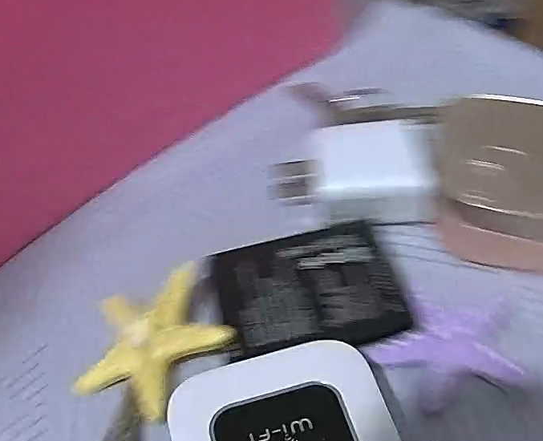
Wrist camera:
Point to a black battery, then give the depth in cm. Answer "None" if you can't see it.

column 314, row 287, 19.3 cm

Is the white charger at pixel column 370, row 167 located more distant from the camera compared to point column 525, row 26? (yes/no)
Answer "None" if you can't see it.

No

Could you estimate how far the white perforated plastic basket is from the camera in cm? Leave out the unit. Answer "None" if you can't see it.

None

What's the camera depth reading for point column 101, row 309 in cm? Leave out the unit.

20.7

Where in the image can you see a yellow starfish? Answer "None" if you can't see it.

column 145, row 347

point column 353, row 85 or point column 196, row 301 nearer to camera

point column 196, row 301

